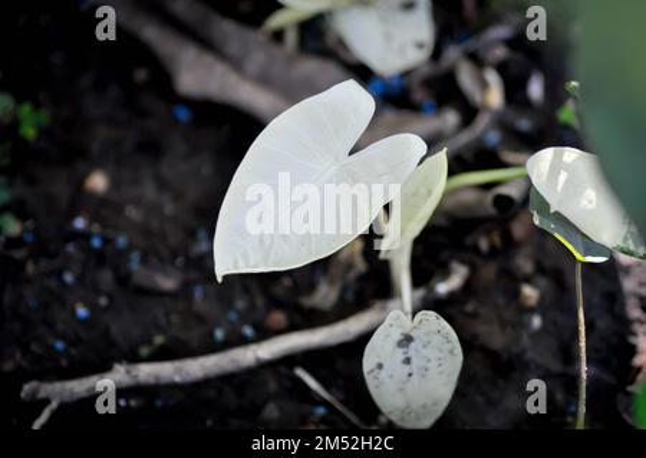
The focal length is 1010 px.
Find the distance between the green stem at column 580, row 351 and the camera. [metres] Just the number.

0.449

For this image, determine the depth of the young alocasia plant at column 406, row 339. [metres] Just the number.

0.451

From where this photo was taken, how far away is the fallen branch at column 220, row 358, in metres? Just the number.

0.512

